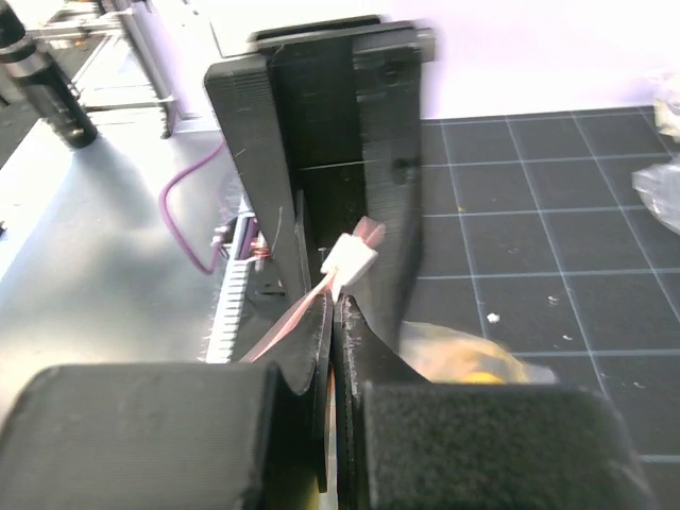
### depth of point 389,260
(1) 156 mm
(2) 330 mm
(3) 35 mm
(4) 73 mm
(1) 156 mm

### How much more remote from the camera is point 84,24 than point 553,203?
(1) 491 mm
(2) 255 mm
(1) 491 mm

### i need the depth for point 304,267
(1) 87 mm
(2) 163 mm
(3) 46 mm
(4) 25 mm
(2) 163 mm

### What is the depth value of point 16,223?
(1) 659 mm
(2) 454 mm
(1) 659 mm

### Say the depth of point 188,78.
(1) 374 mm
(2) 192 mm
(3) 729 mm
(3) 729 mm

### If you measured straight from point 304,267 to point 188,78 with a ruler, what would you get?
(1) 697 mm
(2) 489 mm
(1) 697 mm

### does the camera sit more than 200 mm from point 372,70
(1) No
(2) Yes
(1) No

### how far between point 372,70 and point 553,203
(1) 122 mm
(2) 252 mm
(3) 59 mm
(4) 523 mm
(4) 523 mm

